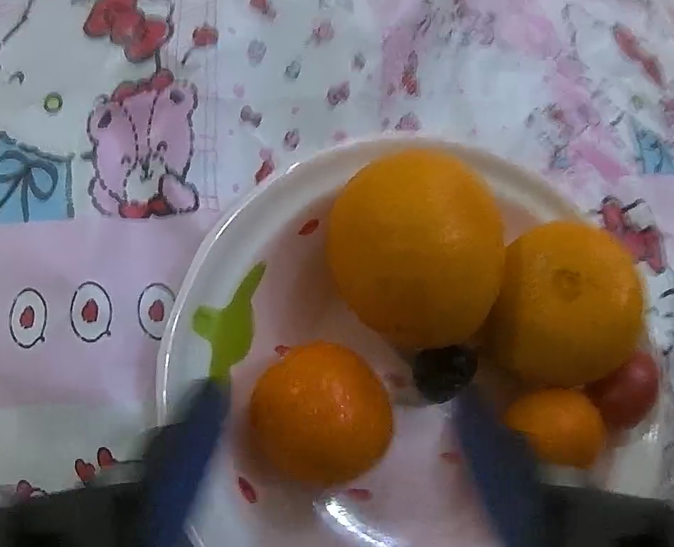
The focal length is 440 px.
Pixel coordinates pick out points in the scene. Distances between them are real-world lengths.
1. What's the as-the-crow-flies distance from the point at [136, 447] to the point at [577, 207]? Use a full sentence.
The actual distance between the point at [136, 447] and the point at [577, 207] is close to 194 millimetres.
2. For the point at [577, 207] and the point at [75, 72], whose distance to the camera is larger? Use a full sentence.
Looking at the point at [577, 207] and the point at [75, 72], the one further back is the point at [577, 207].
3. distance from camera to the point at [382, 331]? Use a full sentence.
The z-distance from the camera to the point at [382, 331] is 133 millimetres.
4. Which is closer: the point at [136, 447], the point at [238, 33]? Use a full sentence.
Between the point at [136, 447] and the point at [238, 33], the one closer to the camera is the point at [136, 447].
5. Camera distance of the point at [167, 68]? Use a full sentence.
The distance between the lens and the point at [167, 68] is 152 millimetres.
